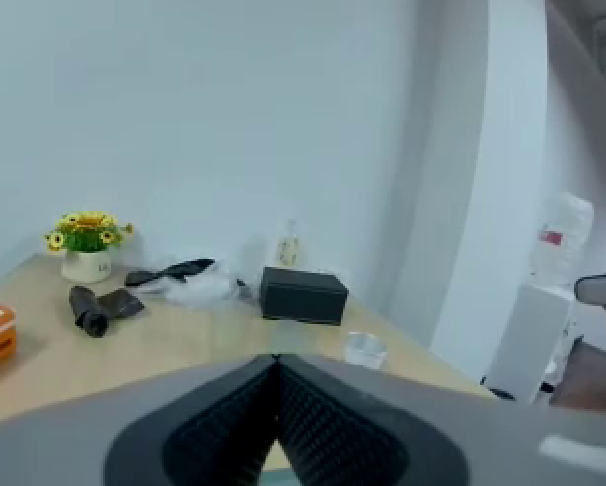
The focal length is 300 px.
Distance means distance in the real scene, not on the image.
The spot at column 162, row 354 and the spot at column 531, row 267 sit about 174.3 centimeters from each other.
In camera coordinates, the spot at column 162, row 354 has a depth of 47.1 centimeters.
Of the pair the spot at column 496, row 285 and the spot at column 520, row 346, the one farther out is the spot at column 520, row 346.
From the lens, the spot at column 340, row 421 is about 7.4 centimeters away.
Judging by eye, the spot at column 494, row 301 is 121.6 centimeters from the camera.
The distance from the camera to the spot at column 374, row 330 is 76.4 centimeters.
